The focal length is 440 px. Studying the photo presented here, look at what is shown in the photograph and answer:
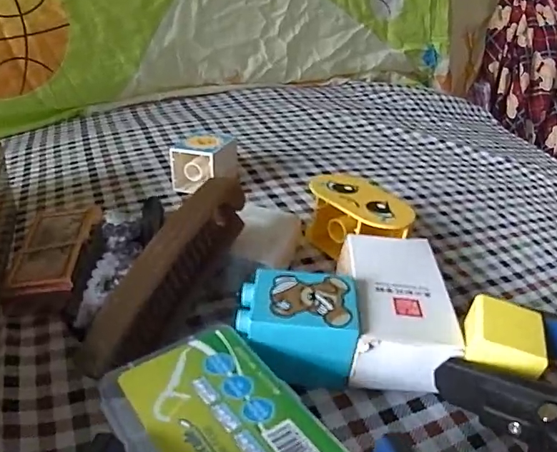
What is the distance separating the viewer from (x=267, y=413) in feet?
0.377

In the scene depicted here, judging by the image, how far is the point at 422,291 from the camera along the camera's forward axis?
172mm

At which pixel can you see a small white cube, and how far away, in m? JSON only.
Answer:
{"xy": [201, 161], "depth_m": 0.281}

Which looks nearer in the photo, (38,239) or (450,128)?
(38,239)

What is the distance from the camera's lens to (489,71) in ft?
2.344

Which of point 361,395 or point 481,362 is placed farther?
point 361,395

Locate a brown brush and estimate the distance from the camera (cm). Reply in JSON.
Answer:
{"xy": [165, 275], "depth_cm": 15.5}

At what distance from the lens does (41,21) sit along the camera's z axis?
34.7cm

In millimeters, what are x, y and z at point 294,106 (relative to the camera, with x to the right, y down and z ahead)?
(19, -133, 471)

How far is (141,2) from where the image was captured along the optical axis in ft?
1.300

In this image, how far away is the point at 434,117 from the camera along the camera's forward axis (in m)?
0.513

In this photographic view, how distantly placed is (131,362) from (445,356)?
11.0 cm

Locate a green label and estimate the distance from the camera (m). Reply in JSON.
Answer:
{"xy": [237, 447], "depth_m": 0.104}

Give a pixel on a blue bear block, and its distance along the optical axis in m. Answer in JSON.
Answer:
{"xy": [308, 325], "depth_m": 0.143}

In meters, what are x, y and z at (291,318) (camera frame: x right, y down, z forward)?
(0.004, 0.031, 0.146)

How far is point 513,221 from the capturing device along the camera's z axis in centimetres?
30.2

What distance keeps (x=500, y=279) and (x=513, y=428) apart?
138mm

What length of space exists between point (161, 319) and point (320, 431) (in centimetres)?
7.4

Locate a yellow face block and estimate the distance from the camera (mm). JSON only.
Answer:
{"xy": [358, 215], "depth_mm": 216}

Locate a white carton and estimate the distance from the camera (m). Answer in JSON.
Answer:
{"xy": [405, 304], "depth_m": 0.164}

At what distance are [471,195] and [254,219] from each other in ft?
0.661

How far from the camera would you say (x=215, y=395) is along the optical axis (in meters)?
0.120

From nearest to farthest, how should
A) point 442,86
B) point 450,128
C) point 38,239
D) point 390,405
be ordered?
point 390,405 → point 38,239 → point 450,128 → point 442,86
